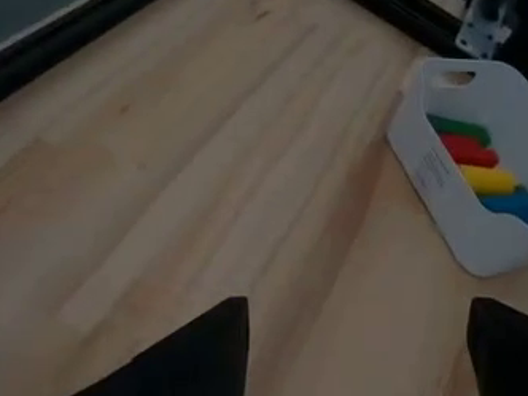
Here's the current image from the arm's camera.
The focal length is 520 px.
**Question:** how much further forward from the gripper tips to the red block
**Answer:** 410mm.

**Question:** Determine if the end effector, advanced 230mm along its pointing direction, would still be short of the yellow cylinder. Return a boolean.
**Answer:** True

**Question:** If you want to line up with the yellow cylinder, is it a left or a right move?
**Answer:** Right.

